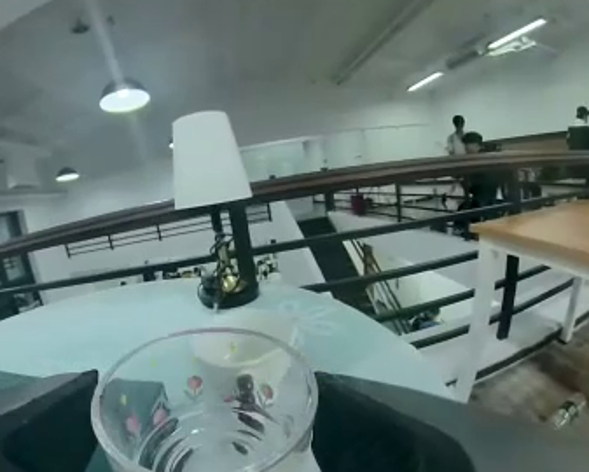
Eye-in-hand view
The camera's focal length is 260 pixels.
Tell me: the point at (245,229) or the point at (67,91), which is nearer the camera? Answer in a sentence. -> The point at (245,229) sits closer.
I'm trying to figure out if the point at (446,236) or the small lamp at pixel (214,201) is closer to the camera. Which? Tell me briefly. -> Going with the small lamp at pixel (214,201).
What depth would a depth sensor at the camera report for the point at (140,161)? Answer in a sentence. -> I'd estimate 5.15m.
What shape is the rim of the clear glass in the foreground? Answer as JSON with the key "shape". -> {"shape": "round"}
distance from the small lamp at pixel (214,201) to the point at (341,93)? Tell me briefly. -> Around 6.29m, point to point.
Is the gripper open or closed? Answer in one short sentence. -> The gripper is open, with its fingers apart.
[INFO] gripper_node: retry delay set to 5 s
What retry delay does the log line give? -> 5 s
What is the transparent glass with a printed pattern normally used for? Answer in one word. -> Drinking
